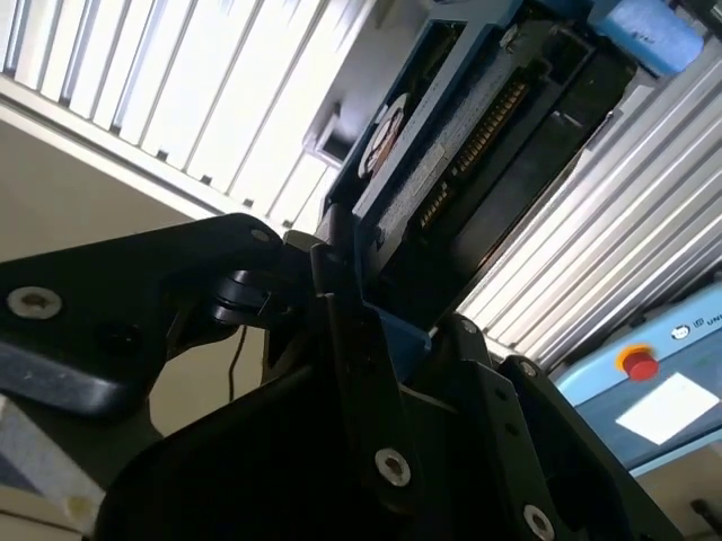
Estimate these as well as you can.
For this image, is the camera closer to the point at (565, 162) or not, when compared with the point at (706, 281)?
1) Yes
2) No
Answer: 1) Yes
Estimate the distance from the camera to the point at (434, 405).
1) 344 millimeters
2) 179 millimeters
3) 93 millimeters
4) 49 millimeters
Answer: 3) 93 millimeters
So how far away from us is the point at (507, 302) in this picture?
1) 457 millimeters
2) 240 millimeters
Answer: 1) 457 millimeters
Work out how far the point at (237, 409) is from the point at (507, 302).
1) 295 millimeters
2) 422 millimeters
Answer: 2) 422 millimeters
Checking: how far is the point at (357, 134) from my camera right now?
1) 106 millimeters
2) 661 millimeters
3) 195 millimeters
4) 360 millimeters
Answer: 4) 360 millimeters
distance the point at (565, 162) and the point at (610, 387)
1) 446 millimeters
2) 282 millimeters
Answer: 1) 446 millimeters
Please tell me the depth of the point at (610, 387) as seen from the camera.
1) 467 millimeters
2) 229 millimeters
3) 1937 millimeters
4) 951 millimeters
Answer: 1) 467 millimeters
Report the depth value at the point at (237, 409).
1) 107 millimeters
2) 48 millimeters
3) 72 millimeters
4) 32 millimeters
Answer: 3) 72 millimeters
